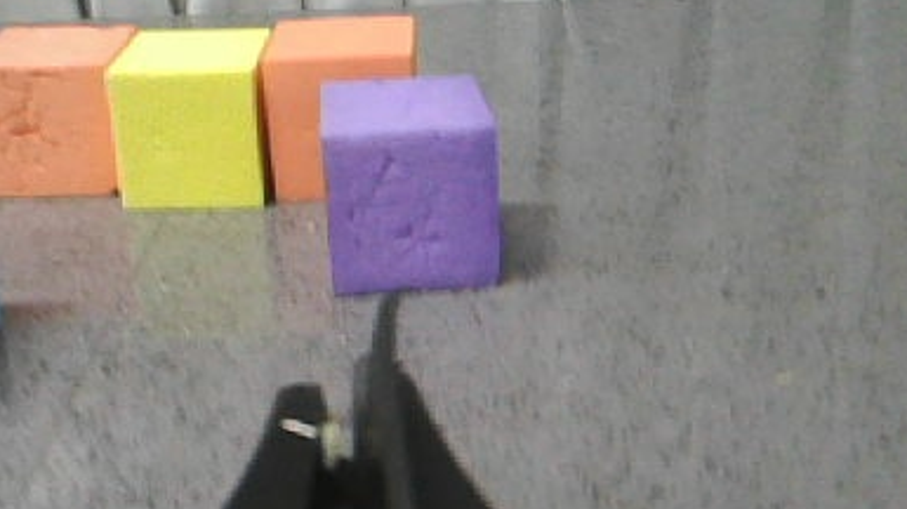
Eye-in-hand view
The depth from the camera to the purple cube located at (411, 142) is 38.0 cm.
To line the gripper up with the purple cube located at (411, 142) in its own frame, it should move 2.3 cm to the right and 6.0 cm down.
